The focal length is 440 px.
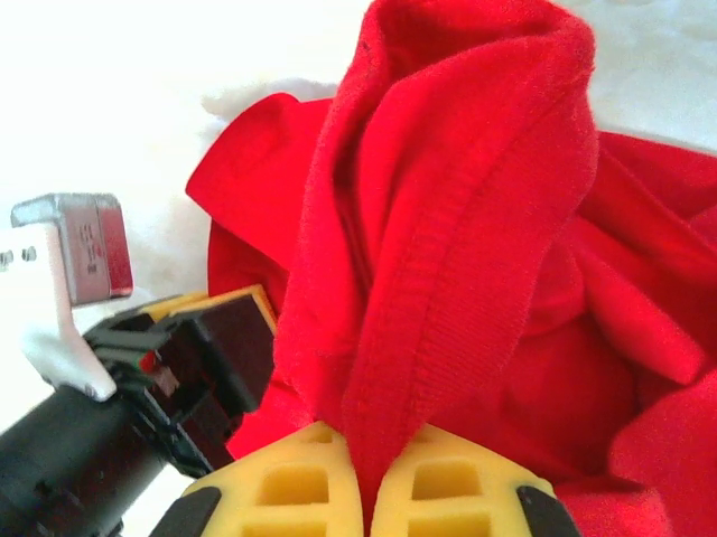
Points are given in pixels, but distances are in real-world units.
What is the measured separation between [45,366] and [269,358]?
9.3 centimetres

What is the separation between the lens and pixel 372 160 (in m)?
0.079

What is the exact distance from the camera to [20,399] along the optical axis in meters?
0.331

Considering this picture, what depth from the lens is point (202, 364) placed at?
191 millimetres

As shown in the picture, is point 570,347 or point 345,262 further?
point 570,347

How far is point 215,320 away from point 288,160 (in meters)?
0.097

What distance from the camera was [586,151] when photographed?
8.4cm

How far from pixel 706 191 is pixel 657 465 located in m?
0.122

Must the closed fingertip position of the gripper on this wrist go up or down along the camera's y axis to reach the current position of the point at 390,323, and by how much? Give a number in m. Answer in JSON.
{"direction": "up", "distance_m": 0.027}

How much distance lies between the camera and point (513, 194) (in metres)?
0.079

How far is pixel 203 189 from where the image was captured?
24.4 cm

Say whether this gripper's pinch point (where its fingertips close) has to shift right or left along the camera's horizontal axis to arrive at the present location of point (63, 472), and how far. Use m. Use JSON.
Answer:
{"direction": "left", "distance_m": 0.104}

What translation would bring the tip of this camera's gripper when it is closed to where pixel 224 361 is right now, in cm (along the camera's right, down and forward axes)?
(-6.1, 0.4, 10.4)

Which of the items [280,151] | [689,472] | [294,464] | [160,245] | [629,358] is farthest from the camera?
[160,245]

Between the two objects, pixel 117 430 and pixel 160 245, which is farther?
pixel 160 245

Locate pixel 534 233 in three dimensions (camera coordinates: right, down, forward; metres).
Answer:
(0.033, -0.008, 0.083)

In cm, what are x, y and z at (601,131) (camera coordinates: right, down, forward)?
(11.3, -6.6, 20.4)

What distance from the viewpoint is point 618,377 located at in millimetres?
212

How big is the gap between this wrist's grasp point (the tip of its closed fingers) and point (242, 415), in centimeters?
13.5

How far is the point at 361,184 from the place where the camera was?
0.263ft

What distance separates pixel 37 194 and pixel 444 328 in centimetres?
35.1

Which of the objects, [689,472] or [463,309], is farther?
[689,472]

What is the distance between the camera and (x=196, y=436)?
17.0cm

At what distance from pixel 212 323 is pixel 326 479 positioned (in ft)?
0.457

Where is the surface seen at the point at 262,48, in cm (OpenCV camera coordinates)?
(-5.6, -13.2, 25.7)

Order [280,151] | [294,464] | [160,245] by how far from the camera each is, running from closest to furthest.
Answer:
1. [294,464]
2. [280,151]
3. [160,245]
